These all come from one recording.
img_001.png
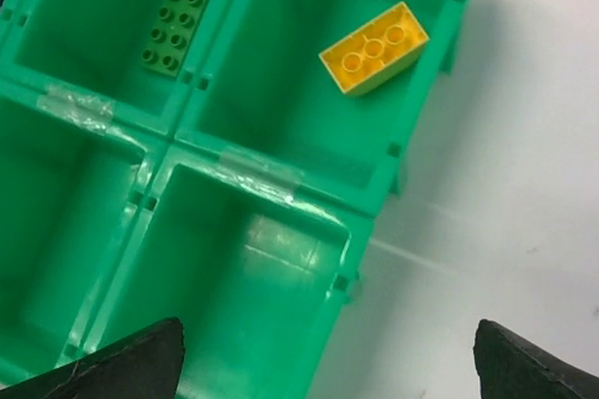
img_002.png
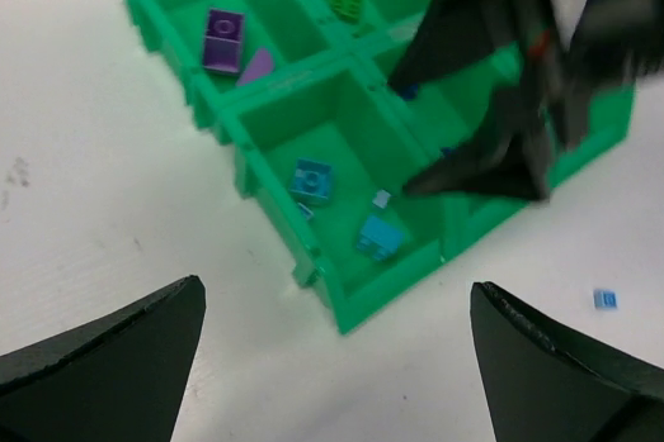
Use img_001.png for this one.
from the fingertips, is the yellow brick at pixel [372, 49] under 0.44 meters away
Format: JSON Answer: {"estimate": true}
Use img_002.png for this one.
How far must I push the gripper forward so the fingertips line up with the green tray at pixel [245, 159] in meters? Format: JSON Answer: {"estimate_m": 0.18}
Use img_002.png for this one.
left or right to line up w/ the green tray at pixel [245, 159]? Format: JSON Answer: {"estimate": "left"}
